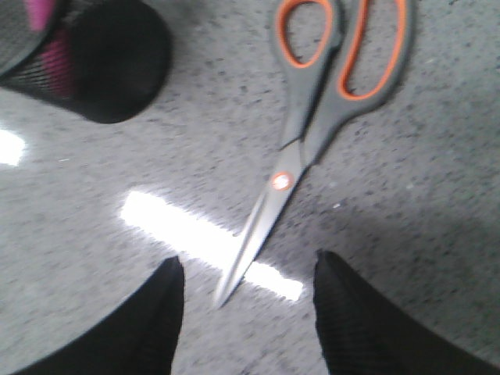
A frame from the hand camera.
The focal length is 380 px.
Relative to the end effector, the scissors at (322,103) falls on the right.
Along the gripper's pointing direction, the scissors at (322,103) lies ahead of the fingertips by 10.8cm.
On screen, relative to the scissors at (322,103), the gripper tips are lower.
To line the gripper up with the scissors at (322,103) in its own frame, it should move 3.8cm right and 3.7cm up.
